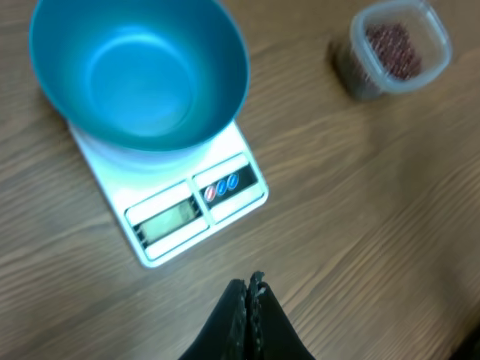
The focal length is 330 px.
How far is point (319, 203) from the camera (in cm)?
40.9
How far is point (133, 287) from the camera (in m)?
0.31
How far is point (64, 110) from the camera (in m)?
0.23
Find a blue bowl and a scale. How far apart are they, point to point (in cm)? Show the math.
Blue bowl: at (141, 60), depth ~ 31.5 cm
Scale: at (178, 193), depth ~ 32.3 cm
Difference in the image plane ~ 13.4 cm
Depth difference = 32.3 - 31.5 = 0.8 cm
Straight-line distance = sqrt(difference in the image plane**2 + depth difference**2) = sqrt(13.4**2 + 0.8**2) = 13.4 cm
